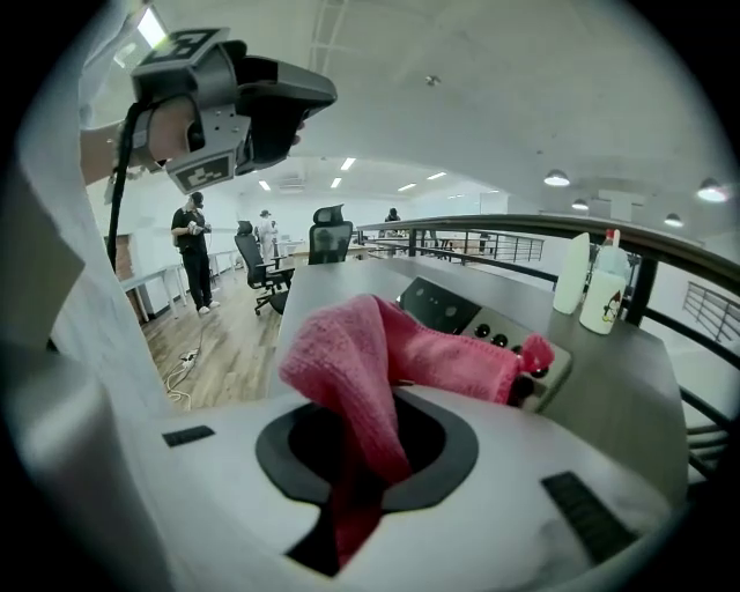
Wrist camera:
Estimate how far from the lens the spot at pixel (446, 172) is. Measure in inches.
Depth: 113 inches.
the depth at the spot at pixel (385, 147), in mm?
About 2334 millimeters from the camera.
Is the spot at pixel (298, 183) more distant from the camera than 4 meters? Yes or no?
yes
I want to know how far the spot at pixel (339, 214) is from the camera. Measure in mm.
Roughly 1332 millimeters.
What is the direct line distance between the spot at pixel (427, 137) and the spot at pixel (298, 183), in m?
Close to 4.43 meters.
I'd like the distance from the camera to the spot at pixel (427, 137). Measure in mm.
I'd estimate 2360 millimeters.
